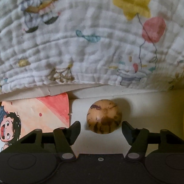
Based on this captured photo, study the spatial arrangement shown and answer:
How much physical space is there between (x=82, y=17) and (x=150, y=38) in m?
0.060

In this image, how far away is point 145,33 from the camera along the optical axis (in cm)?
7.8

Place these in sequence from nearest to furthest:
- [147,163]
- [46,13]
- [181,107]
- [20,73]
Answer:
[147,163] < [46,13] < [20,73] < [181,107]

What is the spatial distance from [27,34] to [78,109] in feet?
0.473

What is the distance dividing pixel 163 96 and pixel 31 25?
0.733 feet

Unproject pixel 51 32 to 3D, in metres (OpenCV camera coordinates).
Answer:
(-0.037, -0.053, 0.085)

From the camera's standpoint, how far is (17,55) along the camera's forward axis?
0.331 ft

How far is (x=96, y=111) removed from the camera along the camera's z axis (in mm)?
143

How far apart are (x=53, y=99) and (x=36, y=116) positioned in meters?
0.049

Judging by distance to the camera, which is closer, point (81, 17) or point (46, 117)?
point (81, 17)

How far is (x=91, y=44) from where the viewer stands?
0.308ft

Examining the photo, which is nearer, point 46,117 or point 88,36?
point 88,36

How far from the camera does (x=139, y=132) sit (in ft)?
0.268

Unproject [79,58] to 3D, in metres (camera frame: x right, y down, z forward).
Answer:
(-0.013, -0.033, 0.107)

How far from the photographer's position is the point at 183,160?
0.037 m

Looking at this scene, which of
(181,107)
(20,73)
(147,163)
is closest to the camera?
(147,163)

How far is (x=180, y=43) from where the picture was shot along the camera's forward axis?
7.8 cm

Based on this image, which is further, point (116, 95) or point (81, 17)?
point (116, 95)

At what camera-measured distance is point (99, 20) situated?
2.96 inches

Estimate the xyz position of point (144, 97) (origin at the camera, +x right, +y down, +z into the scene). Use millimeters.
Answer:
(93, 9, 183)

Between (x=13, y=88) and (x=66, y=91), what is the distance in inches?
3.40

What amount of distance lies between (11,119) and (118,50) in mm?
251

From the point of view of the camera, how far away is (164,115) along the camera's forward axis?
0.523 ft
